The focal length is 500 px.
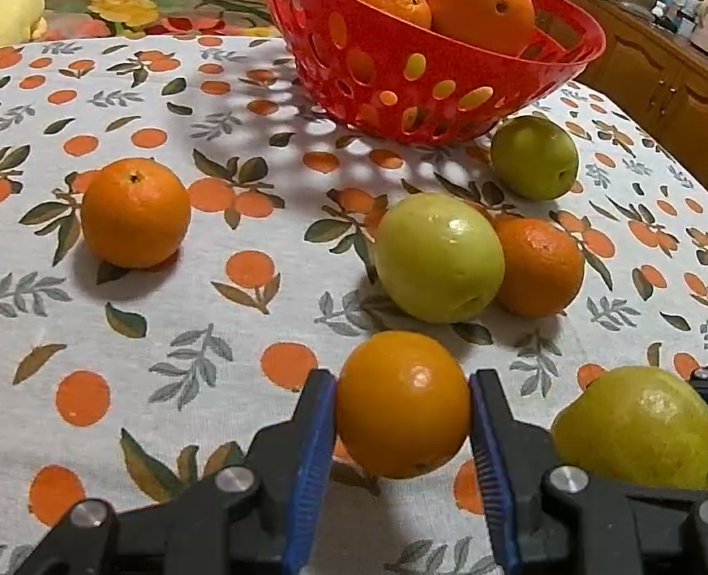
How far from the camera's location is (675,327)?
240 mm

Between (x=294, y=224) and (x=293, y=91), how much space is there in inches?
5.59

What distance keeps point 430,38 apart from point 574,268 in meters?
0.122

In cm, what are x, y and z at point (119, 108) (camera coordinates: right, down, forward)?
(-14.9, -10.8, 27.2)

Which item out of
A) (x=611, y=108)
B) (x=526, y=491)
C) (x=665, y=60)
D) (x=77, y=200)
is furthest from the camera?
(x=665, y=60)

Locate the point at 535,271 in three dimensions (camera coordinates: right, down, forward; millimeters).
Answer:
(75, -6, 196)

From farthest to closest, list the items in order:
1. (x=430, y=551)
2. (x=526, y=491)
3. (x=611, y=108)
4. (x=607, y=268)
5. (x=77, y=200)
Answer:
(x=611, y=108) > (x=607, y=268) > (x=77, y=200) > (x=430, y=551) > (x=526, y=491)

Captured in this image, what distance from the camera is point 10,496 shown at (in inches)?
4.72

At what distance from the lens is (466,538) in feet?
0.480

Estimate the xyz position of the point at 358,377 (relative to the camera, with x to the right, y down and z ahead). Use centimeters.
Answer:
(0.1, 2.1, 11.5)

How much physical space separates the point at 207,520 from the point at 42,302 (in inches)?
5.72

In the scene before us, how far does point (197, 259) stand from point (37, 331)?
0.247 ft

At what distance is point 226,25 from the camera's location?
1090 millimetres

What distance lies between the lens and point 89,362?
161 mm

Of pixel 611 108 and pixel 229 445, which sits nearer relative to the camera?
pixel 229 445

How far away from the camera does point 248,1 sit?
3.979ft

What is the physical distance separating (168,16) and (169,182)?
45.80 inches

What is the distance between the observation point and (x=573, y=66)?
0.231 meters

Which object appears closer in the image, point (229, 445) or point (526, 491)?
point (526, 491)

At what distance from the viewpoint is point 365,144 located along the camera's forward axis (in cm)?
29.7

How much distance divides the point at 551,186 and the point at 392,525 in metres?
0.211

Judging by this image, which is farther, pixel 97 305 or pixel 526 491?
pixel 97 305

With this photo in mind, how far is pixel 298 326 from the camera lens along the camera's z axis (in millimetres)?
194
